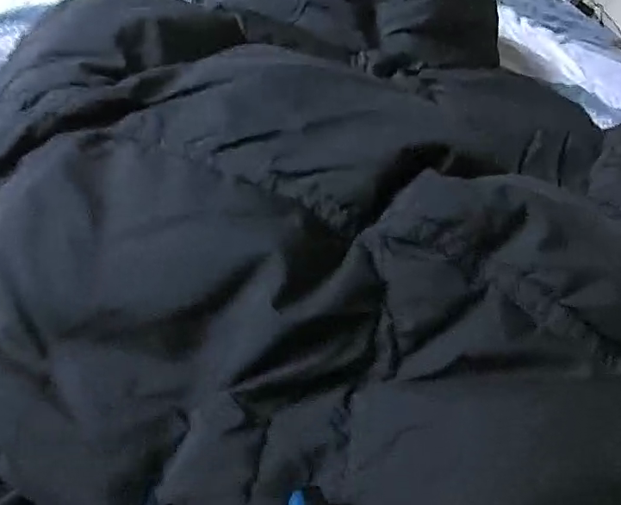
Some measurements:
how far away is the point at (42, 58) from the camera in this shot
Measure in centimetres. 19.3
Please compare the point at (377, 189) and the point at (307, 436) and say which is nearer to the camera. point at (307, 436)
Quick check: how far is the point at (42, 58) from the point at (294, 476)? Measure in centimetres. 19.0
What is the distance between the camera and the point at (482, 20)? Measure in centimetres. 45.7
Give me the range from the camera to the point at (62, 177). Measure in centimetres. 15.0
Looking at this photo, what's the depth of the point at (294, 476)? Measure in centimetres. 11.8
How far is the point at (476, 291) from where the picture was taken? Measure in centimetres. 14.7
